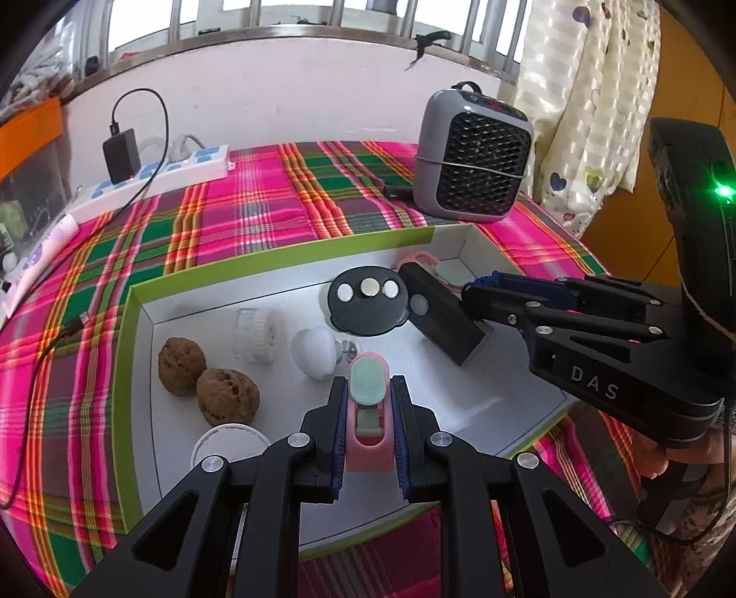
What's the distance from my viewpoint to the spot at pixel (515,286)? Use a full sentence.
The estimated depth of the spot at pixel (515,286) from the camera is 15.3 centimeters.
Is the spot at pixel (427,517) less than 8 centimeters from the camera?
Nope.
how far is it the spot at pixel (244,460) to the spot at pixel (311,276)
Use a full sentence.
A string stretched from the spot at pixel (244,460) to the spot at pixel (311,276) would measure 12.2 centimeters.
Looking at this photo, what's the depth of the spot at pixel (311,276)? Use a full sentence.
From where the picture was taken, the spot at pixel (311,276) is about 17.4 centimeters away.
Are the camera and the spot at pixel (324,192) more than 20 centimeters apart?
Yep.
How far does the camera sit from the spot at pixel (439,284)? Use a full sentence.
The spot at pixel (439,284) has a depth from the camera of 16.2 centimeters.
